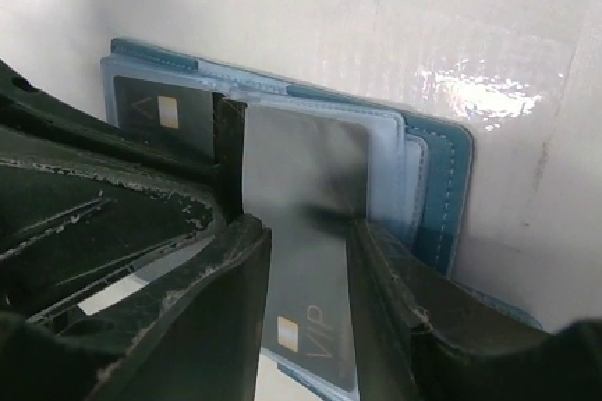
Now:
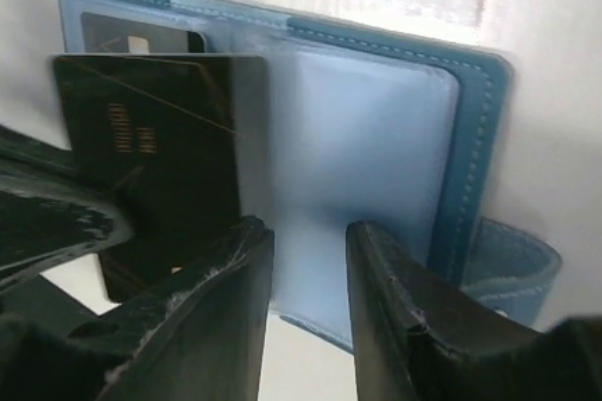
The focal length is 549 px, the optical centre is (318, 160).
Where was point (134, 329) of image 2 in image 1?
on the gripper
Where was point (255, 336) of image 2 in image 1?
on the gripper
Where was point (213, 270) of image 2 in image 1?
on the gripper
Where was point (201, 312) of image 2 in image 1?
on the gripper
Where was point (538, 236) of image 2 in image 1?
hidden
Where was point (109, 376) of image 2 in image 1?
on the gripper
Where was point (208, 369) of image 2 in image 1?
on the gripper
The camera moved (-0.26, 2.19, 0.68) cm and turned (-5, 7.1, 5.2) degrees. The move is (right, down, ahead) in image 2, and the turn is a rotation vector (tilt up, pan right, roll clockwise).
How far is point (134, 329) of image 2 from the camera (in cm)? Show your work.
Same point in image 1: it moves with the camera, so can't triangulate
Estimated depth ≈ 7.1 cm
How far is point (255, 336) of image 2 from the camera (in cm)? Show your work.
Same point in image 1: it moves with the camera, so can't triangulate
Estimated depth ≈ 11.3 cm
